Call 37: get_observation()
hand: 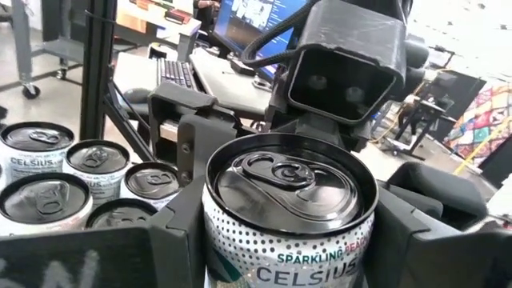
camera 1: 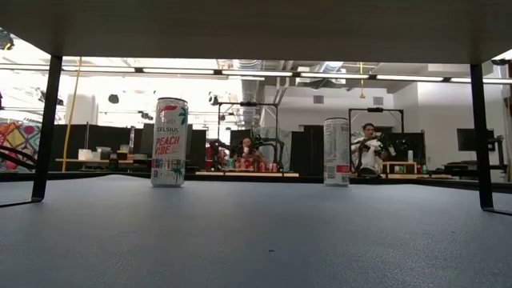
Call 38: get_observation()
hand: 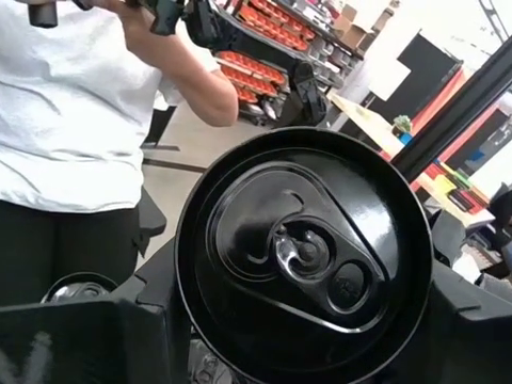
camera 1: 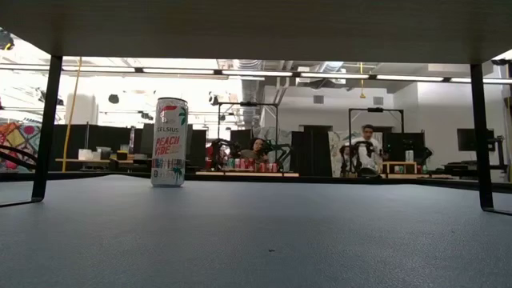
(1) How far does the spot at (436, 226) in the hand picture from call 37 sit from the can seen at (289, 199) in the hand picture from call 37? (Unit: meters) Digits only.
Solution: 0.04
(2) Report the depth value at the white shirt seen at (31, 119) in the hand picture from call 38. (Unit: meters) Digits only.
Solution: 0.56
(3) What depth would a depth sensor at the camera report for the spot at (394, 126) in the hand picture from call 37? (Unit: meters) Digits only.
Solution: 5.21
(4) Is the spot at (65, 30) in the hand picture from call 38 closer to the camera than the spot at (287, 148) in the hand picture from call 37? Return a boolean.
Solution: False
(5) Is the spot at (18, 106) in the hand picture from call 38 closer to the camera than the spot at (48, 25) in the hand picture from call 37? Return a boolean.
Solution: True
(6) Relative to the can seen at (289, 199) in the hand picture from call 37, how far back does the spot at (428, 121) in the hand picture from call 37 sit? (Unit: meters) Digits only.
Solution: 4.62
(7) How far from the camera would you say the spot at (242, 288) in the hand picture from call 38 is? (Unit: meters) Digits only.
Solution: 0.08
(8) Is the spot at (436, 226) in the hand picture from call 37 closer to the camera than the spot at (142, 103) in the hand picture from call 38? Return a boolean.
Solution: True
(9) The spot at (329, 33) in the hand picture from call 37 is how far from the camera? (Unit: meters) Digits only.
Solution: 0.13
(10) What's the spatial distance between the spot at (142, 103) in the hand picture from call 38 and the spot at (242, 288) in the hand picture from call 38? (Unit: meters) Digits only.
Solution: 0.63
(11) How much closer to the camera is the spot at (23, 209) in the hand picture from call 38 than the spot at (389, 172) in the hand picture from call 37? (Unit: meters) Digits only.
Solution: 3.37
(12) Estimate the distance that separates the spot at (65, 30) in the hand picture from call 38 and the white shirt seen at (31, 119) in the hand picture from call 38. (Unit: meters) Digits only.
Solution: 0.15
